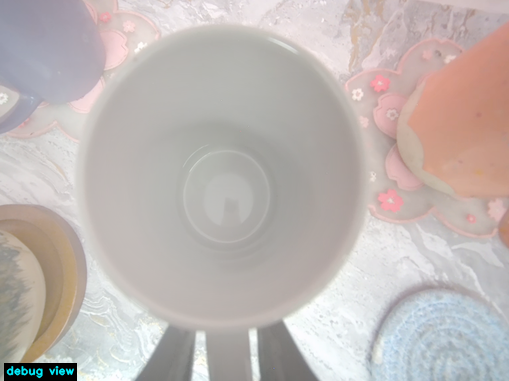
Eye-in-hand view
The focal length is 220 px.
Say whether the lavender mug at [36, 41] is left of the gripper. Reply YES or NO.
YES
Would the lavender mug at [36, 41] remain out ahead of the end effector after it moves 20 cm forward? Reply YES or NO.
NO
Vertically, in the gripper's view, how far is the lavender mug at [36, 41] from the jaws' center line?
up: 9.6 cm
